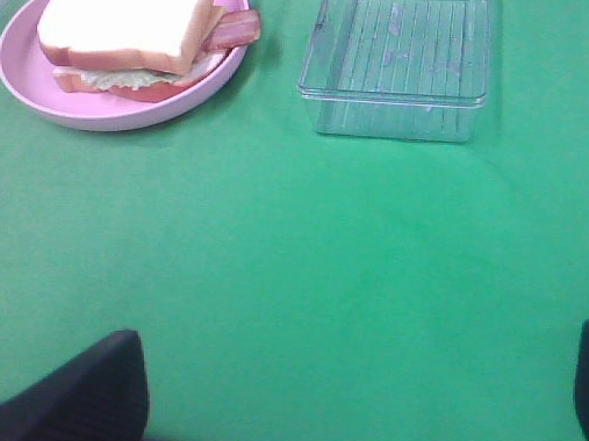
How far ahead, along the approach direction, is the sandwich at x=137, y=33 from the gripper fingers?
355 millimetres
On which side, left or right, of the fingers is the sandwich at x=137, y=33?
left
